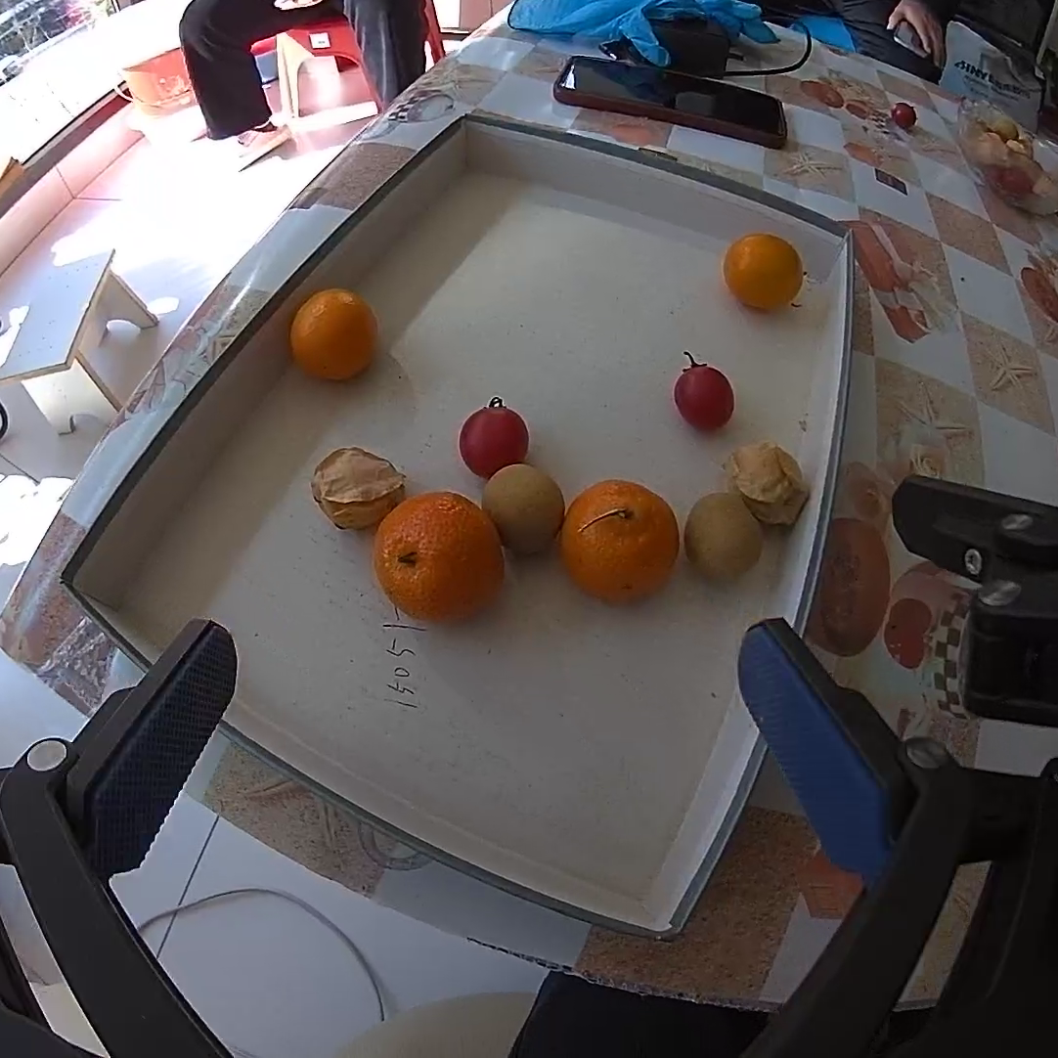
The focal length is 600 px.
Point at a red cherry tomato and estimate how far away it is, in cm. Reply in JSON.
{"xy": [492, 442], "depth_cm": 19.3}
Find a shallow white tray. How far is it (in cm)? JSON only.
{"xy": [574, 751], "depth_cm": 16.0}
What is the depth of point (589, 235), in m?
0.274
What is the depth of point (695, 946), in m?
0.126
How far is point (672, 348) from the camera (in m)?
0.236
